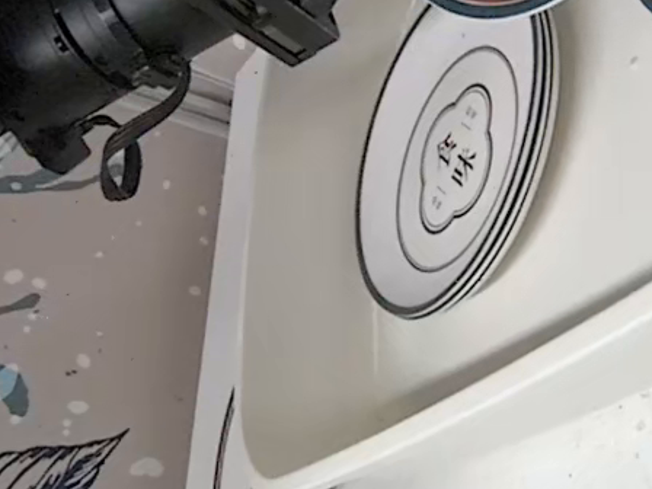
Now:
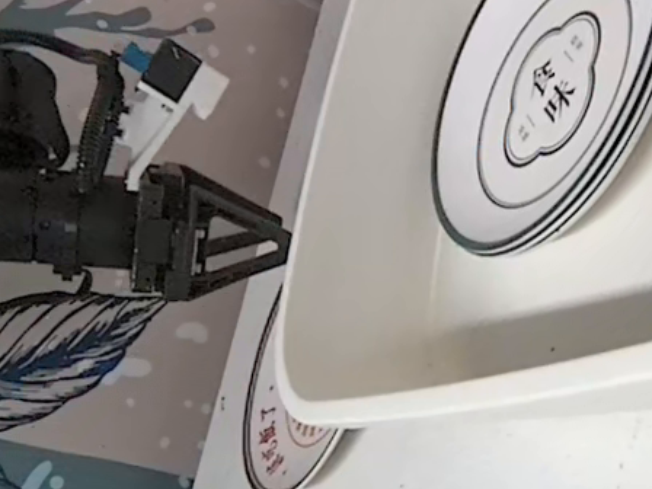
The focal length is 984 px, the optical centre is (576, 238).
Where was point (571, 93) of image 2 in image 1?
[473, 158]
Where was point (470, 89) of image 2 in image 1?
[383, 173]
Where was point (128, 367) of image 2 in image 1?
out of view
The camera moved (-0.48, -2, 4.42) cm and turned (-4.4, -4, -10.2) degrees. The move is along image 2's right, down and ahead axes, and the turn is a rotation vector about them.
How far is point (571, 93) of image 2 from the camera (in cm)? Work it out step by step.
In image 1: (473, 158)
Lens distortion: small, but non-square pixels can throw off triangulation
Depth ~ 46.3 cm
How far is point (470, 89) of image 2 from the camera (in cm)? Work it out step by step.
In image 1: (383, 173)
Lens distortion: small, but non-square pixels can throw off triangulation
Depth ~ 53.4 cm
